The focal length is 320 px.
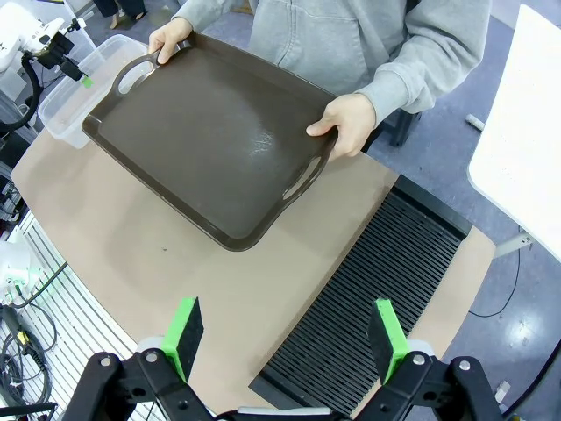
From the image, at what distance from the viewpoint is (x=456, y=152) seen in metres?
1.605

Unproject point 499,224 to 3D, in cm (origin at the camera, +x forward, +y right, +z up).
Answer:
(144.9, 119.5, -4.0)

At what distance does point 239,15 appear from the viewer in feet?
6.674

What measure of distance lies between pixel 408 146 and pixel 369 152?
235 mm

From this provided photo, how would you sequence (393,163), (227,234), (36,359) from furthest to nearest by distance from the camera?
(393,163)
(36,359)
(227,234)

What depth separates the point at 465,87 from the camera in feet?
5.766

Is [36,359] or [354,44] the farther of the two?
[36,359]

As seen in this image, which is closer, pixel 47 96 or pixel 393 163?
pixel 47 96

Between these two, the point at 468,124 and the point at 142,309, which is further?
the point at 468,124

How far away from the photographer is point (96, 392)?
71 mm

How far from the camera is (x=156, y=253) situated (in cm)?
61.2

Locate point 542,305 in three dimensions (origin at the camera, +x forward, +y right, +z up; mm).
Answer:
(1269, 1443, -491)

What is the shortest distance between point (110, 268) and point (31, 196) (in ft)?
1.220

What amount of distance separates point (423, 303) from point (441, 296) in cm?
5.0

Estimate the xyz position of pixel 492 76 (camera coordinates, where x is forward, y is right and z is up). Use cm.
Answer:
(178.5, 154.1, 102.2)

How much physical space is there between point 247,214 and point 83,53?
6.727 ft

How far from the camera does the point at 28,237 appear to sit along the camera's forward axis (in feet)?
2.603

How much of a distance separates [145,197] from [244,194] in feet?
1.034

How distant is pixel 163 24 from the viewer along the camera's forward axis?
2.074 meters

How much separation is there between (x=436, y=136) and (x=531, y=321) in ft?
3.902

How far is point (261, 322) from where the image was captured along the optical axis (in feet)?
1.833

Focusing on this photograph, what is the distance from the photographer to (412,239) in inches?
22.47

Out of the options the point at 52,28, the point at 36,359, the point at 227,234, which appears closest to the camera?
the point at 227,234
